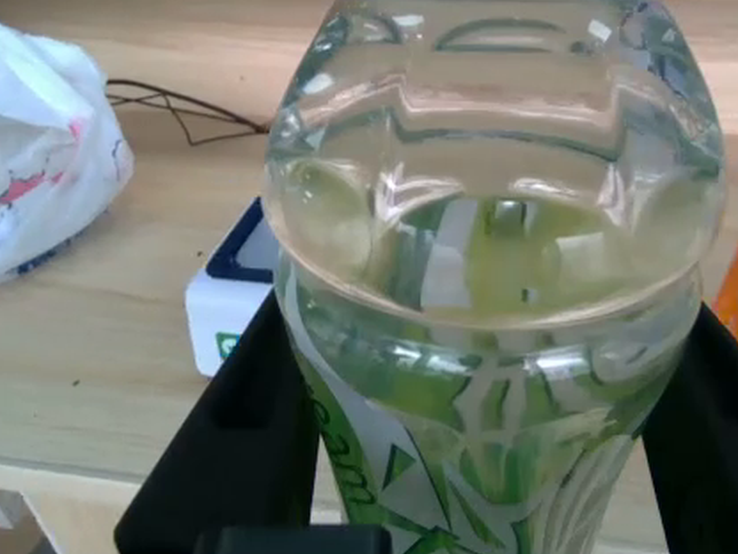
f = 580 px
Operator: So how much further back is the spot at pixel 100,393 than the spot at pixel 178,490, then? (in centimeters)
Robot: 26.2 cm
Operator: Let me know the depth of the scanner at 222,293. (in centimeters)
Robot: 29.9 cm
Operator: the spot at pixel 614,540 vs the spot at pixel 20,357, which is further away
Robot: The spot at pixel 20,357
Operator: Could you work out the distance between the scanner at 222,293 and the spot at pixel 178,490? (in centimeters)
Robot: 23.1 cm
Operator: Next, the distance between the spot at pixel 20,357 and the spot at pixel 268,36. (in centimeters)
Robot: 44.0 cm
Operator: Estimate how far from the lens the spot at pixel 268,36 is. (in centimeters)
Robot: 66.1 cm
